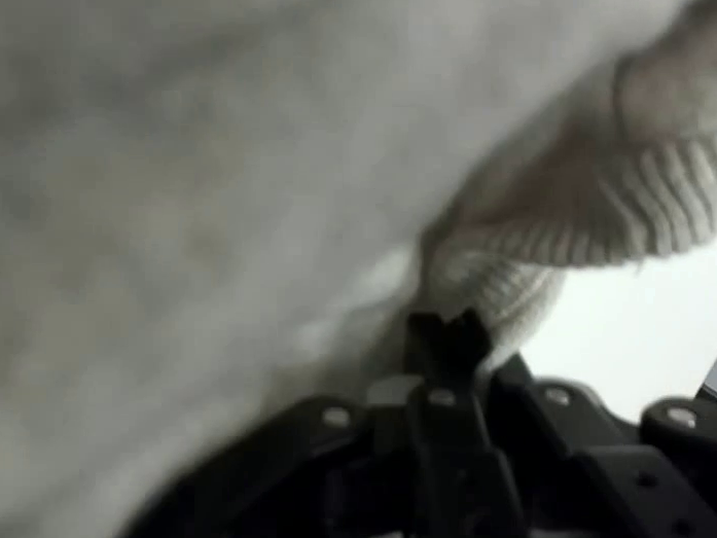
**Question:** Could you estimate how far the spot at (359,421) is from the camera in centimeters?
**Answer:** 12.1

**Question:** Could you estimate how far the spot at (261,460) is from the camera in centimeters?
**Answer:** 10.7

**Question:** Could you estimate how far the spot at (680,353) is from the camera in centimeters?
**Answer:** 41.3

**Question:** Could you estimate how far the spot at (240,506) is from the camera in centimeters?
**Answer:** 9.7

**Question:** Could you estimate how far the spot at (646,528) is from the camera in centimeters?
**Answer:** 9.0

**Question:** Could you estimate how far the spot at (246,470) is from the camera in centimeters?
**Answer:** 10.5

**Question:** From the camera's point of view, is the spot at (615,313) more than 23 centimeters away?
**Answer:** Yes

